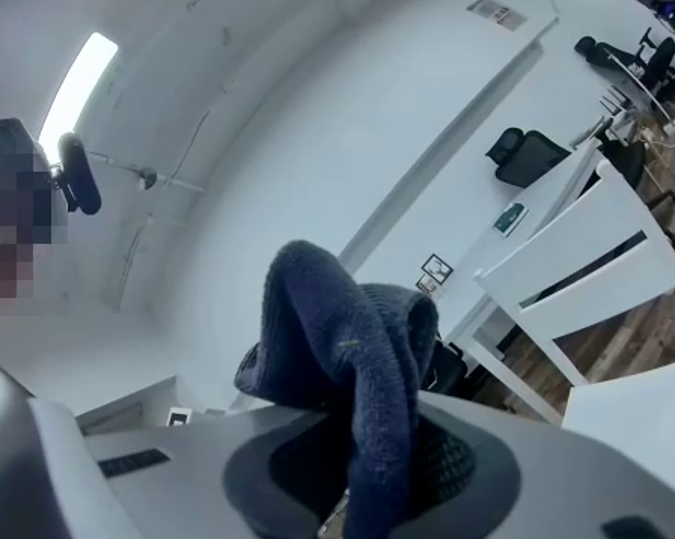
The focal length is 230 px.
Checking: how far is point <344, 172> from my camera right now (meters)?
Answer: 1.696 meters
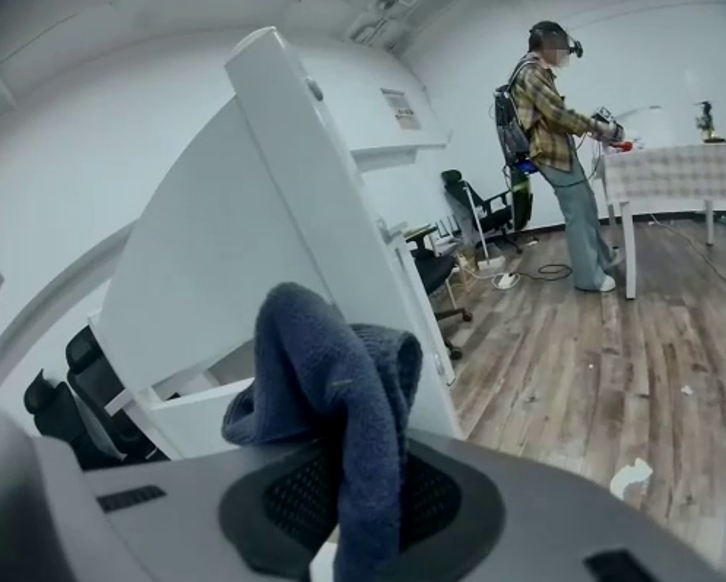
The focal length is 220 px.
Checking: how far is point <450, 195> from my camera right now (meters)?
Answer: 2.496 meters
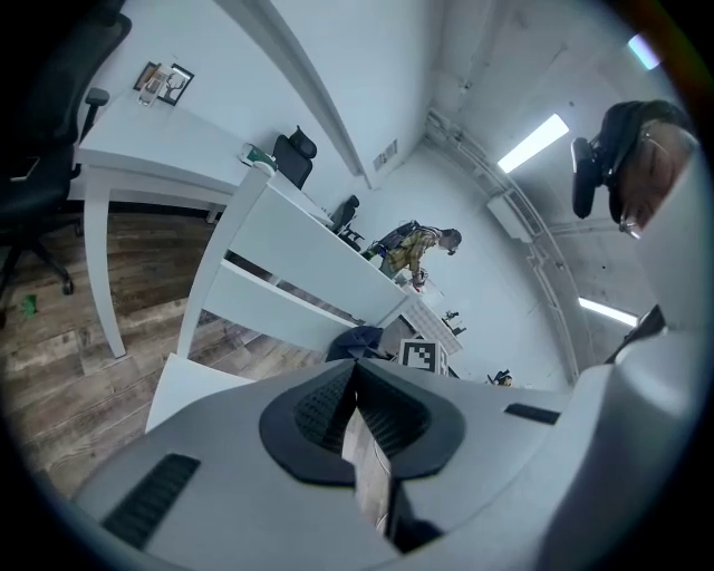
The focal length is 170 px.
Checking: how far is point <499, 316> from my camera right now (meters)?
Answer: 2.847 meters
